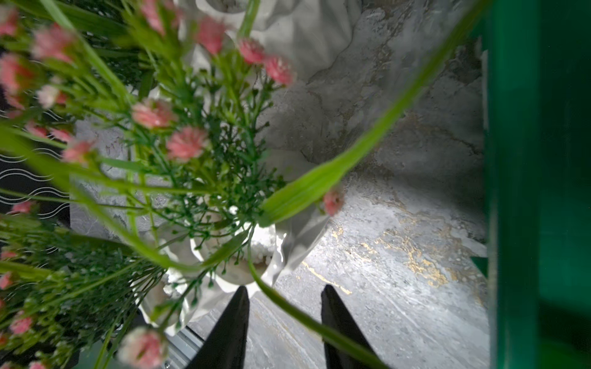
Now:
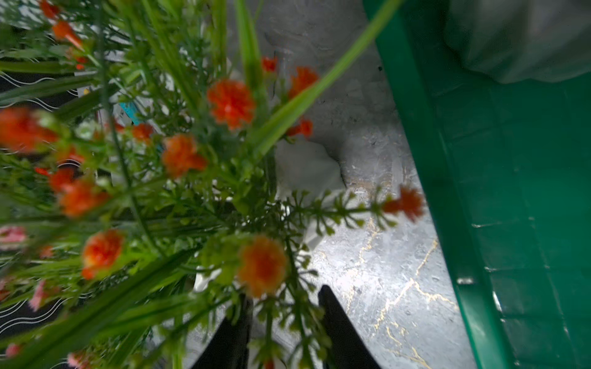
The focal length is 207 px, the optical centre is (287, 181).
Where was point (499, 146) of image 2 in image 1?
out of view
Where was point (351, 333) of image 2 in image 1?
on the gripper
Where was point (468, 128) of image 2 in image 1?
out of view
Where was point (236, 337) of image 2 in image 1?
on the gripper
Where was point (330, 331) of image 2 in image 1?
on the gripper
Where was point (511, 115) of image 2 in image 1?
out of view
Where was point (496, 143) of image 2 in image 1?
out of view
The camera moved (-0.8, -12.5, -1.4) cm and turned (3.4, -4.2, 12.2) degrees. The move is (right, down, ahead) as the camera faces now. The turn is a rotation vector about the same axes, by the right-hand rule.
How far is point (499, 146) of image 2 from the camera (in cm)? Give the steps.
Same point in image 1: out of view, so can't triangulate
Depth by eye ≈ 12.3 cm
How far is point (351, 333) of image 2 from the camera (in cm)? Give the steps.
Same point in image 1: it moves with the camera, so can't triangulate
Depth by eye ≈ 6.1 cm
